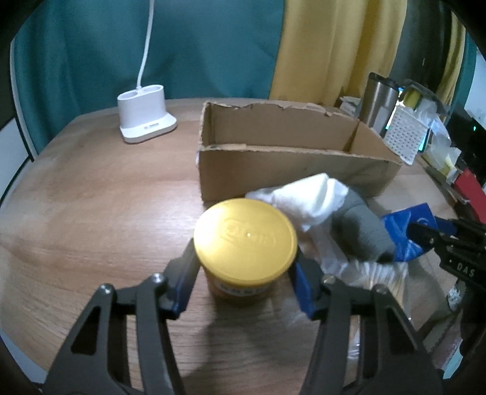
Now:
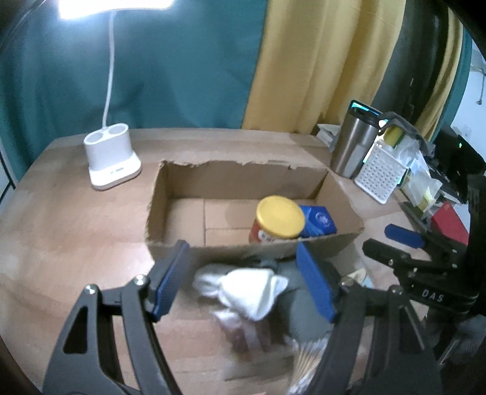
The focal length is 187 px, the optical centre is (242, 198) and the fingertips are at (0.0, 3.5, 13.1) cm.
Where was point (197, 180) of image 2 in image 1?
[240, 124]
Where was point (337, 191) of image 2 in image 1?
[370, 136]
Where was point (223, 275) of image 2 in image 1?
[276, 190]
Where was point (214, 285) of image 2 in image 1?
[267, 201]
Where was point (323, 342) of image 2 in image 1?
[391, 270]
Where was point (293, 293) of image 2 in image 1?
[355, 209]
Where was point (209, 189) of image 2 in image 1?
[251, 134]
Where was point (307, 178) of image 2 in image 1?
[341, 127]
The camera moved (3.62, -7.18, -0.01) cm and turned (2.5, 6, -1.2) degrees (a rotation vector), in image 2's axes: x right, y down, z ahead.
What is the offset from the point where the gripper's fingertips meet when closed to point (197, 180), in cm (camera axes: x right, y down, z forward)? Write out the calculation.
Same point in image 1: (240, 124)
Lens distortion: too large to triangulate
Depth by eye: about 25.2 cm
Right of the camera: about -6.3 cm
Down from the camera: about -2.4 cm
Offset = (right, down, depth) - fingertips = (-6.3, -2.4, 25.2) - (0.0, 3.5, 13.1) = (-6.3, -5.9, 12.1) cm
Is that point where the fingertips would close? no
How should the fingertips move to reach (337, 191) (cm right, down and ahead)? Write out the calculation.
Same point in image 1: (370, 136)
Lens distortion: too large to triangulate
Depth by eye: about 26.2 cm
Right of the camera: about 14.6 cm
Down from the camera: about -1.1 cm
Offset = (right, down, depth) - fingertips = (14.6, -1.1, 26.2) - (0.0, 3.5, 13.1) = (14.6, -4.6, 13.1) cm
Is that point where the fingertips would close? no
